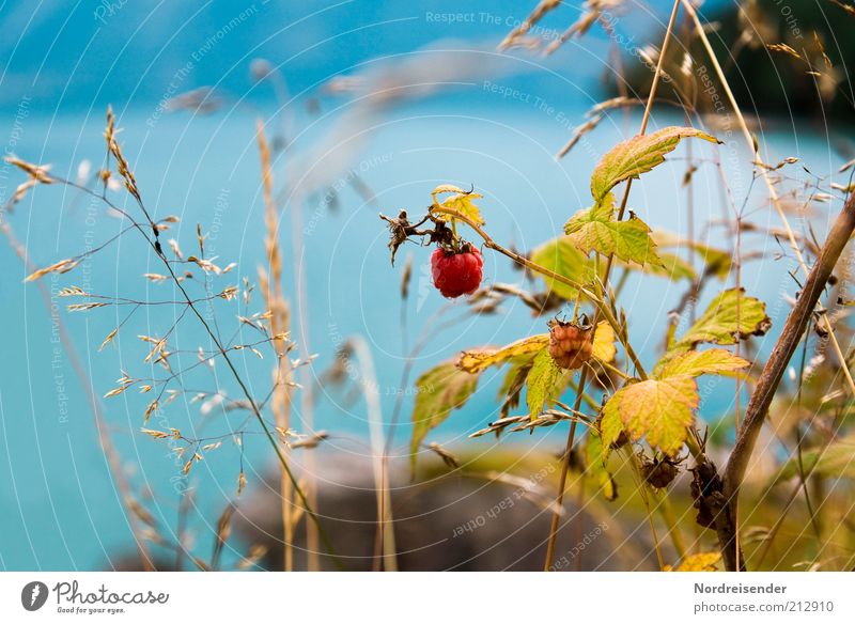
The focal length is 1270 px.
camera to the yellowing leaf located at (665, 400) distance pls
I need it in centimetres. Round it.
Somewhere near 36 centimeters.
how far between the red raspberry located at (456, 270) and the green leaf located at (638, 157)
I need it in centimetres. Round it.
Roughly 6 centimeters.
